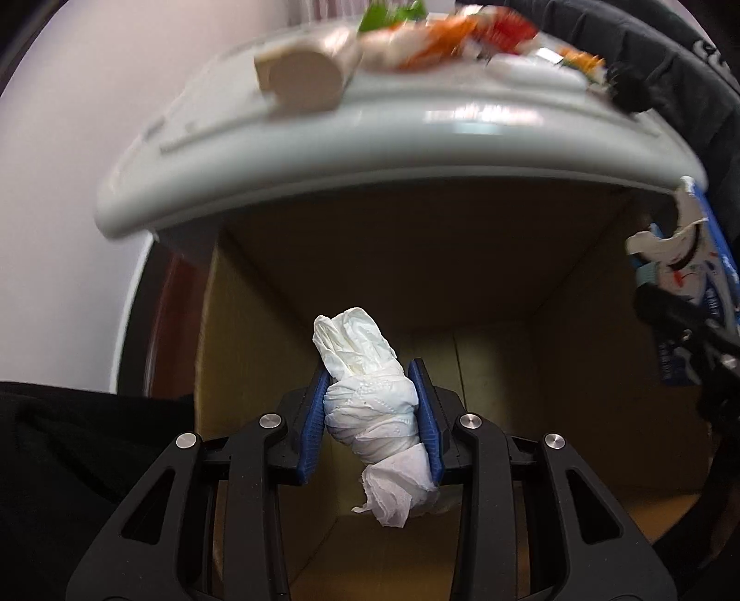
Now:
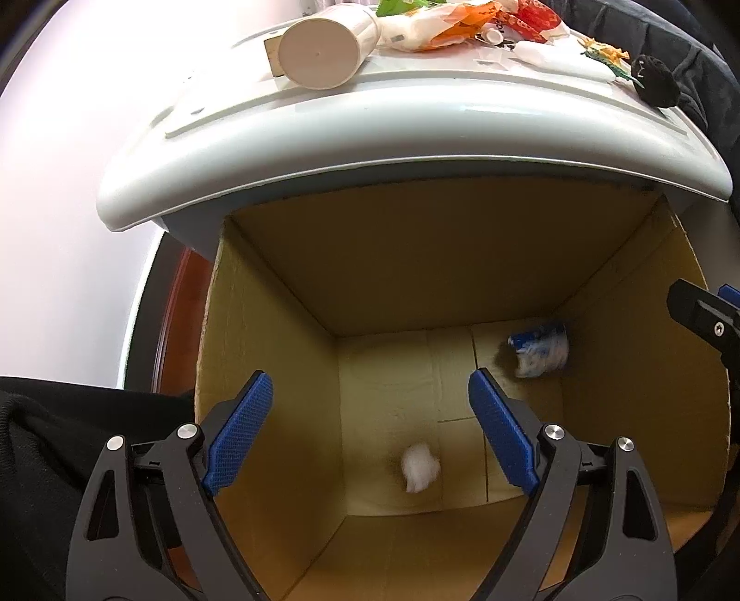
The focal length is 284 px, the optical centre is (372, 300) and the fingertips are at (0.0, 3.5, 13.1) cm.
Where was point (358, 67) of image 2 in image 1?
[343, 86]
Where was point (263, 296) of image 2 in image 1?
[255, 302]
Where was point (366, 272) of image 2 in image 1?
[351, 277]
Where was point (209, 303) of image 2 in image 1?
[206, 310]
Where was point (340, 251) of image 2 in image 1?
[327, 257]
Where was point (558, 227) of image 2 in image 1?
[533, 232]
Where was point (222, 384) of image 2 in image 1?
[221, 384]
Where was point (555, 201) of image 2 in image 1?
[529, 207]
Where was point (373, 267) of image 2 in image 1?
[357, 273]
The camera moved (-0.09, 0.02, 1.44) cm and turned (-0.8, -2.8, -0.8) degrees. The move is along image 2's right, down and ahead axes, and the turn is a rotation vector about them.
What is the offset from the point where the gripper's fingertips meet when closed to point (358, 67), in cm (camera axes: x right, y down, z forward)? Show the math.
Same point in image 1: (343, 86)
Lens distortion: too large to triangulate
Depth by eye ≈ 11.7 cm
Right of the camera ≈ -0.8 cm
Down from the camera ≈ -12.8 cm
Offset = (right, down, depth) - fingertips = (-0.8, -12.8, 11.7) - (0.0, 3.5, 13.1) = (-0.8, -16.3, -1.4) cm
Between the fingers? no
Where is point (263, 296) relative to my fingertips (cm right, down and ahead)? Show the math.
Same point in image 1: (255, 302)
Lens distortion: small
Without the rotation = (255, 302) rotated by (0.8, 2.8, 0.8) degrees = (271, 297)
Parallax in x = 271 - 263 = 8 px, too small to triangulate
Depth by eye ≈ 21.3 cm
Right of the camera ≈ -8.6 cm
Down from the camera ≈ -0.3 cm
Offset = (right, down, depth) - fingertips = (-8.6, -0.3, 21.3) - (0.0, 3.5, 13.1) = (-8.6, -3.8, 8.2) cm
Between the fingers? no
